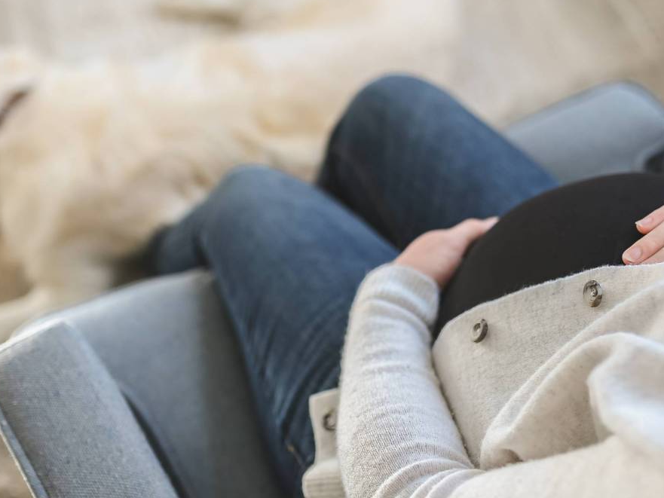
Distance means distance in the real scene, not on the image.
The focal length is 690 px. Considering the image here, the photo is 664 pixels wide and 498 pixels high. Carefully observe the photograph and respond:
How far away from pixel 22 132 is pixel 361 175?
694mm

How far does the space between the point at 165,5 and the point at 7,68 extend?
1.93 ft

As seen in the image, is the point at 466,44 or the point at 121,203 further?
the point at 466,44

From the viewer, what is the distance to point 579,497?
0.42 metres

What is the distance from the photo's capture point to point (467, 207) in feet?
3.06

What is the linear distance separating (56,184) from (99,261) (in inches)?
6.6

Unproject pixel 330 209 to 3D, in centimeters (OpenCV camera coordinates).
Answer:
(0, -6, 100)

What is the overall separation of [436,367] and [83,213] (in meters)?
0.81

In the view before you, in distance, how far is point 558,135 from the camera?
114 centimetres

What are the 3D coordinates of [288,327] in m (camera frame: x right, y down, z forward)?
(-0.05, 0.09, 0.83)

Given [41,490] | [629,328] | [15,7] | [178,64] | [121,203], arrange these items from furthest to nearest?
[15,7]
[178,64]
[121,203]
[41,490]
[629,328]

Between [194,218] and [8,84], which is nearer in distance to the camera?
[194,218]

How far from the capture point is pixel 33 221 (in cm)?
129

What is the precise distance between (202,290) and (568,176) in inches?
23.6

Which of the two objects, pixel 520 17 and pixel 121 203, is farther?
pixel 520 17

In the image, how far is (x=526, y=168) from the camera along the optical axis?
0.99 meters

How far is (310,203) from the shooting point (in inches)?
39.1

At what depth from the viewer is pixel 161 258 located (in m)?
1.23

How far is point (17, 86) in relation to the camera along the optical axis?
1335 mm

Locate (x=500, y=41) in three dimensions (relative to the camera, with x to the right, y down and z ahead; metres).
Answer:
(0.44, -0.54, 1.81)

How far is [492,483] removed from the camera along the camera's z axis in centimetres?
49

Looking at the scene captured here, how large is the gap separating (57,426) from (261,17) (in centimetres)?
136

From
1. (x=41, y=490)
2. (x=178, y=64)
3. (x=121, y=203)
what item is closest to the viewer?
(x=41, y=490)
